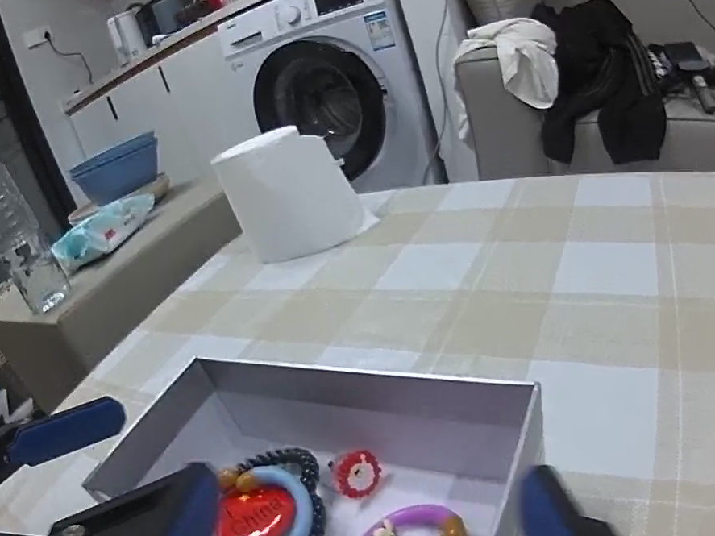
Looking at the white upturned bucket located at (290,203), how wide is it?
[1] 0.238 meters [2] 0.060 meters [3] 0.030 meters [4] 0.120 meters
[4]
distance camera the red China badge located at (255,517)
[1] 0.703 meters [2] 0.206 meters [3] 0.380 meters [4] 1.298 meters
[2]
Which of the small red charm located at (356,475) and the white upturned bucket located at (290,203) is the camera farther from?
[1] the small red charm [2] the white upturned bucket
[2]
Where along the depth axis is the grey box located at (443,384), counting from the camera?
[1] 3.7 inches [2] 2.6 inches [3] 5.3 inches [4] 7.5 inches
[4]
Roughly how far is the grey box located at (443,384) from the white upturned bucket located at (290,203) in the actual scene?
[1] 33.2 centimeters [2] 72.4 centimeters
[1]
